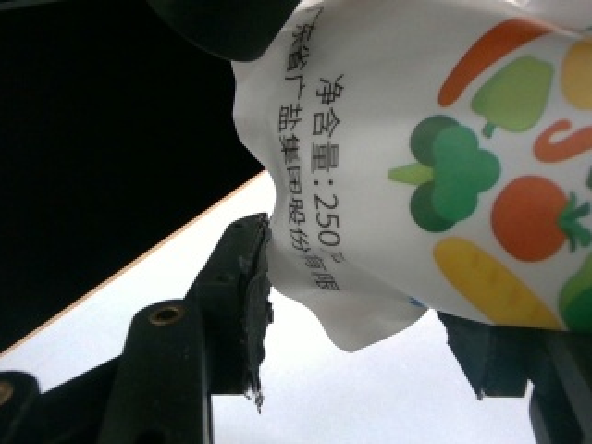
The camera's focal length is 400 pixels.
**Which is nearer in depth, the point at (x=341, y=415) or the bag at pixel (x=496, y=139)?
(A) the bag at pixel (x=496, y=139)
(B) the point at (x=341, y=415)**
A

**Depth difference? the point at (x=415, y=359) vs. the point at (x=433, y=176).
(A) 33.9 centimetres
(B) 15.9 centimetres
(C) 23.2 centimetres
(D) 49.6 centimetres**
B

**What distance is the point at (x=411, y=228) from the camera at?
(A) 22.5 centimetres
(B) 3.9 centimetres
(C) 7.0 centimetres
(D) 12.6 centimetres**
C

**From this vantage point, how far off is the point at (x=256, y=202)?
(A) 48.7 centimetres
(B) 33.8 centimetres
(C) 23.5 centimetres**
A

**Camera distance of the point at (x=34, y=121)?
(A) 44.3 centimetres
(B) 62.7 centimetres**
B

**How far does the point at (x=515, y=150) lie from the point of view of this shot?
(A) 3.5 centimetres
(B) 16.9 centimetres
(C) 10.0 centimetres
(D) 5.9 centimetres**
D

